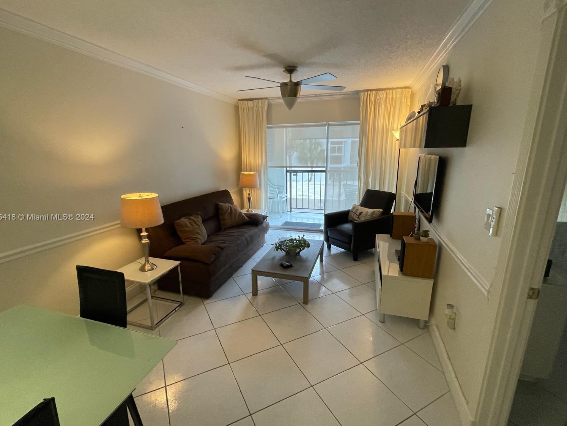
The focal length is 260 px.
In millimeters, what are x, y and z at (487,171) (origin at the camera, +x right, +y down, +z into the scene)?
(1158, -234, 1517)

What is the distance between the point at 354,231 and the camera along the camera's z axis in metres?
3.66

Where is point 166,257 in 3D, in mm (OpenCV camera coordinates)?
(-1310, 502, 2850)

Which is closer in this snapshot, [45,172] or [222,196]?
[45,172]

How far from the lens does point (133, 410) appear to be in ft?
4.56

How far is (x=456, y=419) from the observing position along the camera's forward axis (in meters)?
1.58

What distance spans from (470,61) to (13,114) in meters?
3.29

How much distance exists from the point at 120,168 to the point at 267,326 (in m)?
2.21

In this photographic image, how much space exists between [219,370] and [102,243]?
5.60 ft

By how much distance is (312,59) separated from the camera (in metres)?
2.81

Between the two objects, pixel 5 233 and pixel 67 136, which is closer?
pixel 5 233

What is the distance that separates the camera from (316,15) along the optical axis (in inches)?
76.2

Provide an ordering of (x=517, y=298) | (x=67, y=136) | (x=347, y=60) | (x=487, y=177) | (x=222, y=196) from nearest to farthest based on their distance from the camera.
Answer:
(x=517, y=298) → (x=487, y=177) → (x=67, y=136) → (x=347, y=60) → (x=222, y=196)

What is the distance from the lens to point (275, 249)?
317 centimetres

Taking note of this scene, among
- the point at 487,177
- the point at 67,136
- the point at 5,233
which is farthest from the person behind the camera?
the point at 67,136

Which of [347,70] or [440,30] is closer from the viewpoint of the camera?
[440,30]

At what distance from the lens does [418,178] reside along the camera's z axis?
282 cm

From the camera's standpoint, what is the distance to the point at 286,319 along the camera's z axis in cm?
250

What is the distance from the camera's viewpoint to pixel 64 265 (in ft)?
7.23

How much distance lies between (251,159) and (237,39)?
2999 millimetres

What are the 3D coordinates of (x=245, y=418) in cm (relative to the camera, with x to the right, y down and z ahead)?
(-24, 126, 156)

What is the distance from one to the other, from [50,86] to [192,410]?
8.69 ft

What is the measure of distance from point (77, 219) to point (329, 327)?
2.50 m
